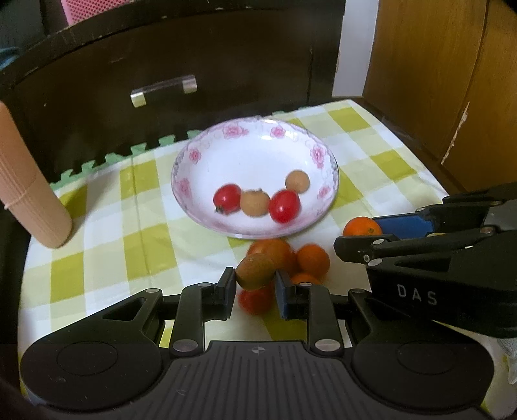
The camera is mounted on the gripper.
1. For an observer opposite the camera and looking at it, does the brown fruit at (254, 203) appear to the right of the small orange at (359, 226)?
yes
2. Suppose the frame gets spun around a half turn. Would the small orange at (359, 226) then be to the right or left of the brown fruit at (254, 203)?
left
